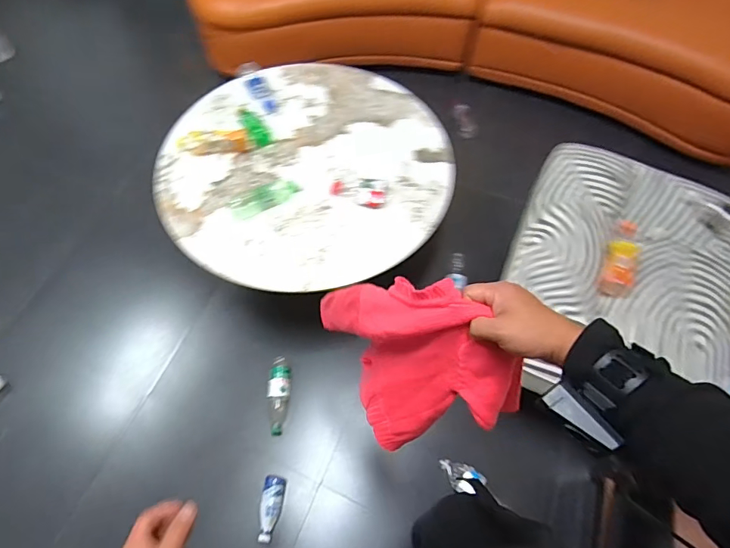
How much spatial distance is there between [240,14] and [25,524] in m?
1.991

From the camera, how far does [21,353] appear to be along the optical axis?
146.5 cm

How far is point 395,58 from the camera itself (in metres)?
1.857

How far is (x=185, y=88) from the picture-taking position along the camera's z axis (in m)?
1.987

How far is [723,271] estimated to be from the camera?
3.917ft

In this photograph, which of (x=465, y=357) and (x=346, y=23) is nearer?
(x=465, y=357)

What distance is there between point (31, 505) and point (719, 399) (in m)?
1.753

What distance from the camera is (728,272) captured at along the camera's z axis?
1197mm

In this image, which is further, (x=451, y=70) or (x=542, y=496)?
(x=451, y=70)

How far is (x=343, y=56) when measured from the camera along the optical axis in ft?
6.225

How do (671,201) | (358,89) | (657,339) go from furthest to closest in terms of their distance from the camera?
1. (358,89)
2. (671,201)
3. (657,339)

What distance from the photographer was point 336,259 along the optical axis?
1.159m

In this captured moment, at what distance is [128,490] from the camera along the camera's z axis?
1238 millimetres

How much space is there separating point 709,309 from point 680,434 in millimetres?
883

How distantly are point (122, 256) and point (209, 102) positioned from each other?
0.686 metres

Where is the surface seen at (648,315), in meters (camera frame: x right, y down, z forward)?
(0.625, 0.092, 1.082)

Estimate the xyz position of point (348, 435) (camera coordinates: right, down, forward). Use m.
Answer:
(-0.051, 0.457, 1.279)

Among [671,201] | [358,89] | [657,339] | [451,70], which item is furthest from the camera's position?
[451,70]

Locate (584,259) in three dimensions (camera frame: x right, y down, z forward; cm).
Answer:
(50.7, -3.3, 112.1)

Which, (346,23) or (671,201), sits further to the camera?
(346,23)

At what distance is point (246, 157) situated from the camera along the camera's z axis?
128.5 centimetres

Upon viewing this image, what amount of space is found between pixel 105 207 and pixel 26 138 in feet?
1.966

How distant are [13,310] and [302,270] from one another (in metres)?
1.133
